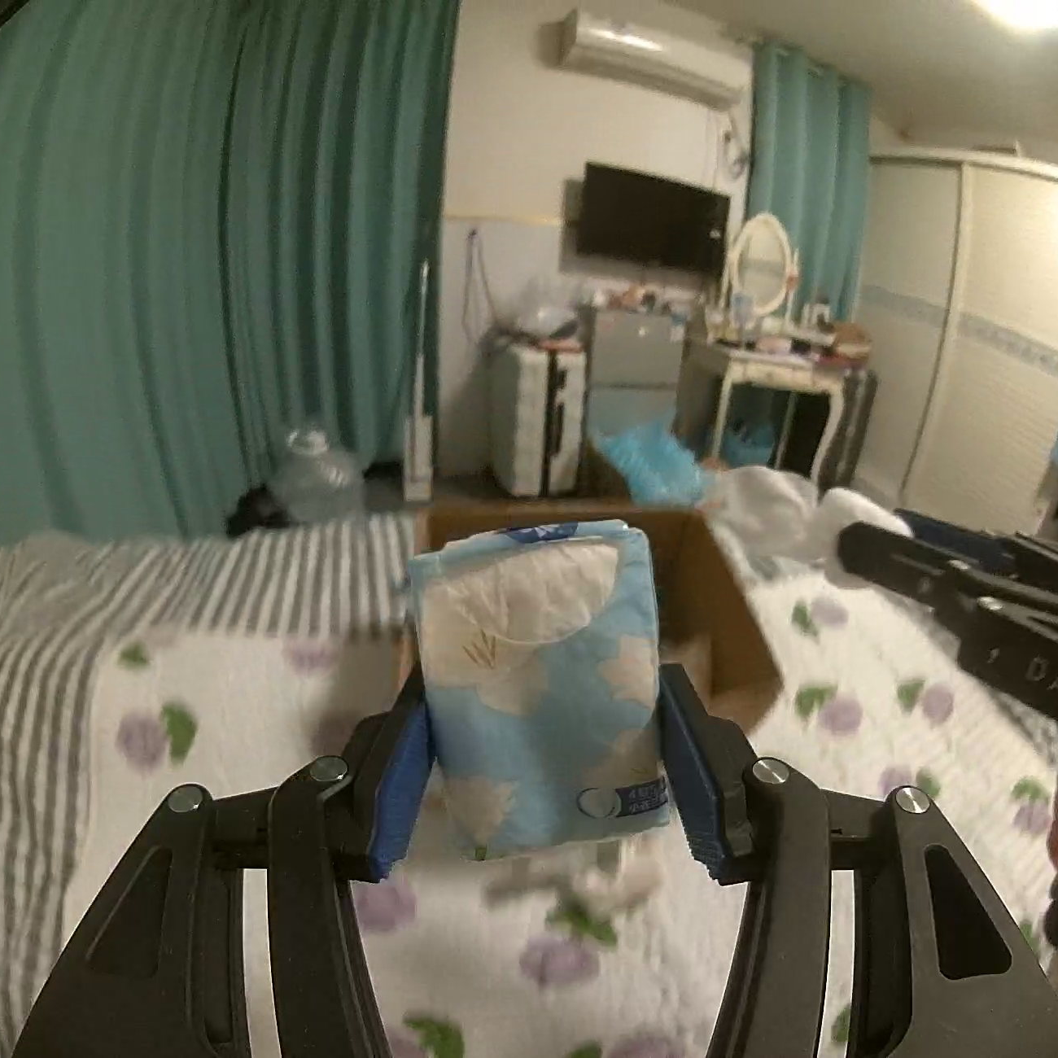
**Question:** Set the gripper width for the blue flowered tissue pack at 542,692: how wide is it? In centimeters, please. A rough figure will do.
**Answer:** 5 cm

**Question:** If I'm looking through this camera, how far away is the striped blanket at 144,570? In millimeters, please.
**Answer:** 408 mm

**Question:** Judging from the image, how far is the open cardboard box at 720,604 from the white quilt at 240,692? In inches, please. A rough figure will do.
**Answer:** 14 in

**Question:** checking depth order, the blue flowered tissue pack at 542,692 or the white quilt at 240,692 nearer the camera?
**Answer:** the blue flowered tissue pack

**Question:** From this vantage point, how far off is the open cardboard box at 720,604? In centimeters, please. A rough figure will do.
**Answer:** 35 cm

